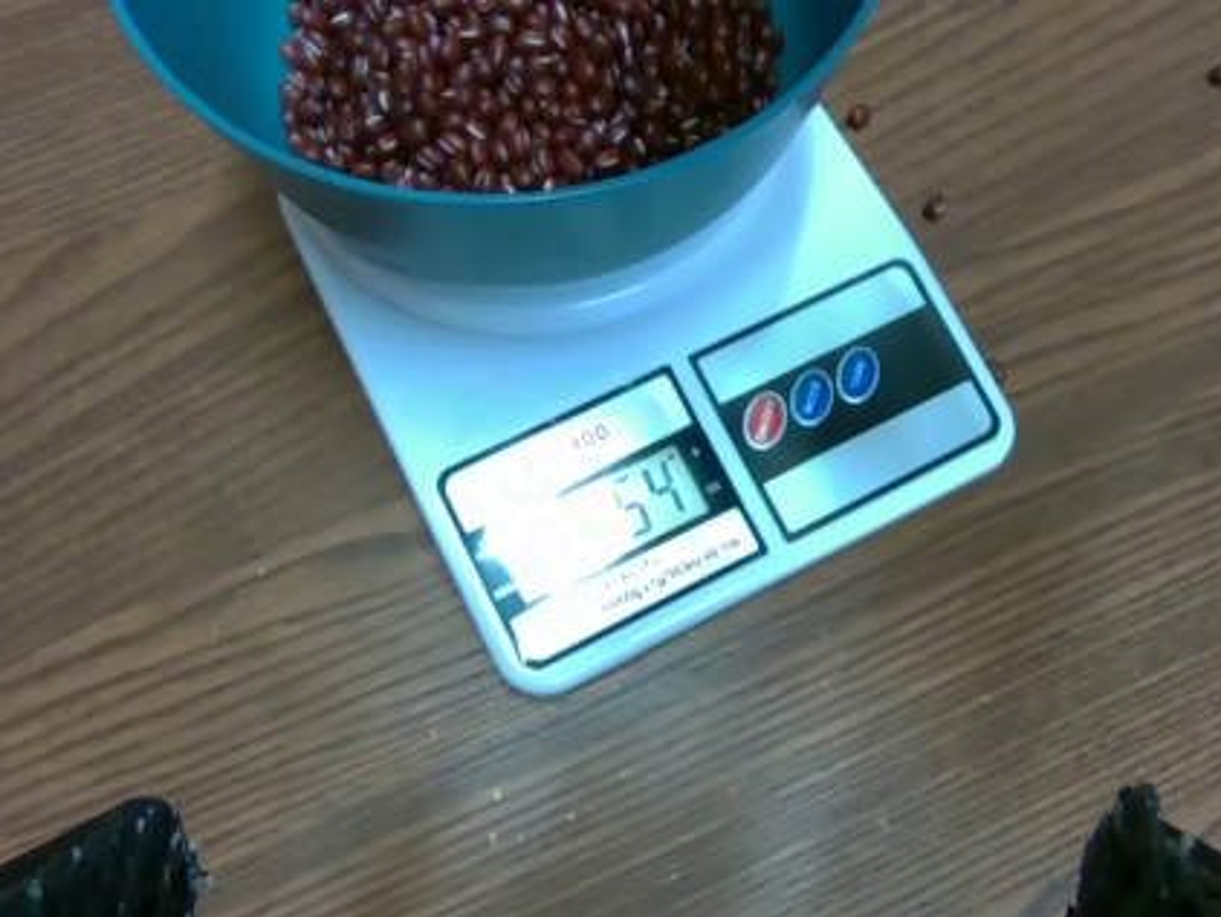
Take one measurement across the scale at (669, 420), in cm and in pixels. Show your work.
Physical size ≈ 15.0 cm
Edge pixels: (401, 459), (893, 213)
Size in pixels = √((893 − 401)² + (459 − 213)²) = 550 px
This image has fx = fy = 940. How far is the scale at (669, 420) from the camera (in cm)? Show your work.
Distance from the camera = focal length × physical size / size in pixels = 940 × 15.0 / 550 = 25.6 cm
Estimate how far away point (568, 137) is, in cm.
22.7
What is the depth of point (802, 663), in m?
0.248
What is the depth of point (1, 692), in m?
0.244
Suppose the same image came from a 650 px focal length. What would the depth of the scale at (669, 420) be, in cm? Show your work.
Distance from the camera = focal length × physical size / size in pixels = 650 × 15.0 / 550 = 17.7 cm
